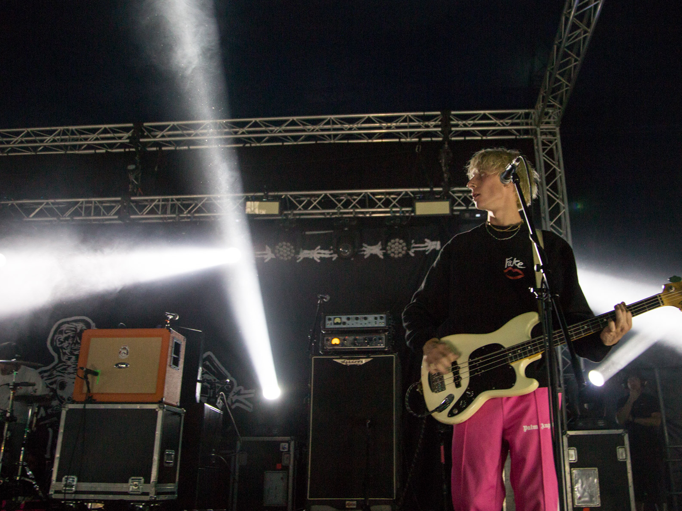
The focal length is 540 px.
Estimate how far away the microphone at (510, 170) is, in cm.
196.7
